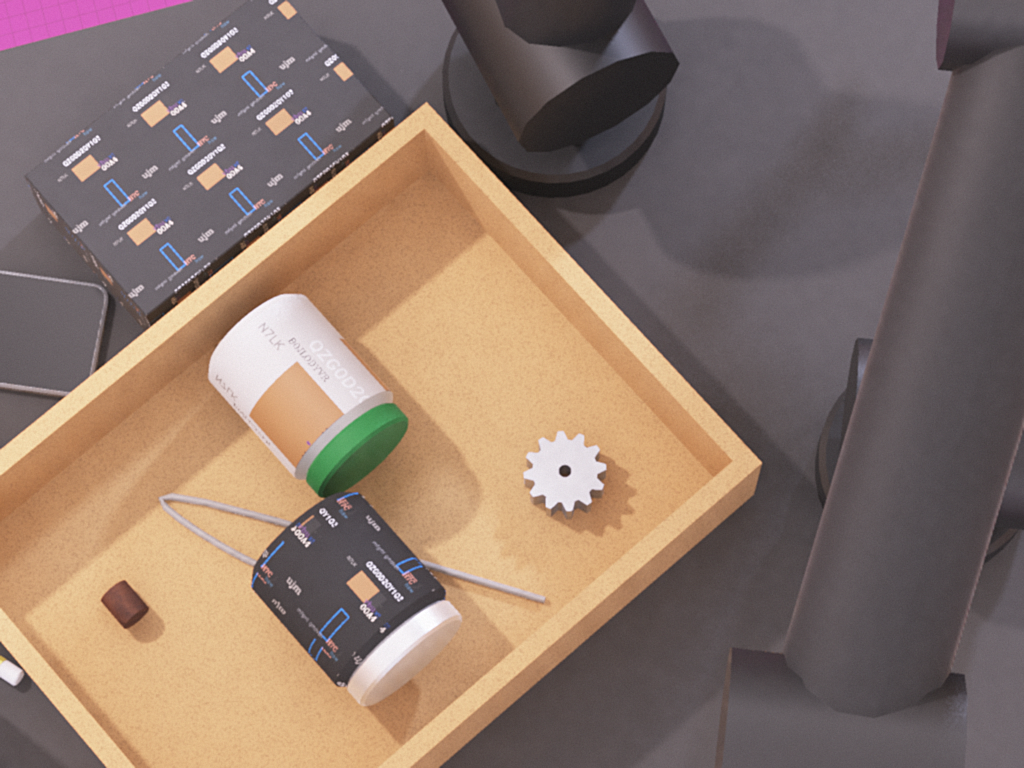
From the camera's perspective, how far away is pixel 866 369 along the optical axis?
4.668 feet

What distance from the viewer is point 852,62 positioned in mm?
1935

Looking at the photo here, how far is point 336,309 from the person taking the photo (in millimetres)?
1891

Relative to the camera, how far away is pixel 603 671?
182.8 cm

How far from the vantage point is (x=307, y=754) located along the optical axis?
1.81 meters

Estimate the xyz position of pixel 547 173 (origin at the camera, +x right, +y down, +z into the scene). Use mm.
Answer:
(22, -129, 1880)

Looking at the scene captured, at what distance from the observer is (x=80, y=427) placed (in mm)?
1825

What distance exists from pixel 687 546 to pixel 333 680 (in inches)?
9.01

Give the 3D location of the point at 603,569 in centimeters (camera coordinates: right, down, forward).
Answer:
(5.5, 11.2, 184.3)

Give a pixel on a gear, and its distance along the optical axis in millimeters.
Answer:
(559, 464), 1839 millimeters

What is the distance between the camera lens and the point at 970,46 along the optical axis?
4.523 ft

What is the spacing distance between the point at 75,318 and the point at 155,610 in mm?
190

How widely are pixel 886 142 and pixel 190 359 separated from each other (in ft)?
1.49

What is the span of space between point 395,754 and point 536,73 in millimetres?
398

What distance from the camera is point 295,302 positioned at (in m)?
1.82
